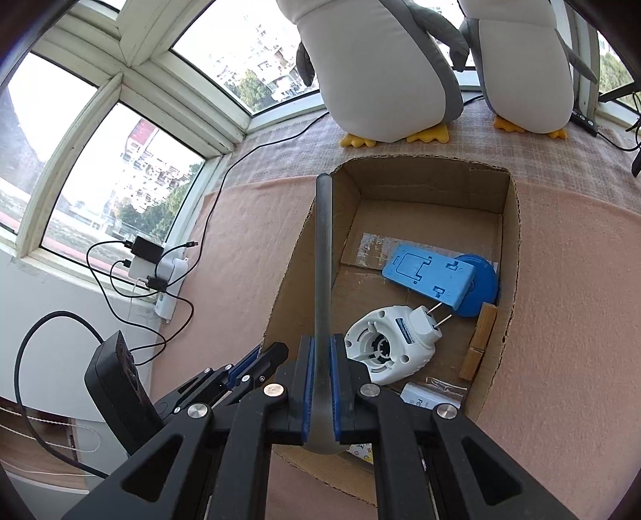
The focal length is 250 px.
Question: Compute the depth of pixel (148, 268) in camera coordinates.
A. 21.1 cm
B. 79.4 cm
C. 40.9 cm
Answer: C

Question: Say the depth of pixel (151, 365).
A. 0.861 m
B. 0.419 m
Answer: B

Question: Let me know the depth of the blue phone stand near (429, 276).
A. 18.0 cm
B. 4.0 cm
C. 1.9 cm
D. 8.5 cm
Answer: A

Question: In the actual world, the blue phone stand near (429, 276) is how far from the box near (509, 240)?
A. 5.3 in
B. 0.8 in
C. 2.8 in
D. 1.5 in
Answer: C

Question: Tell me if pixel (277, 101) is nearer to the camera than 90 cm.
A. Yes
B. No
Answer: A

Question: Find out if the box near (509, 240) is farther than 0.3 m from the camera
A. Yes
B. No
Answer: B

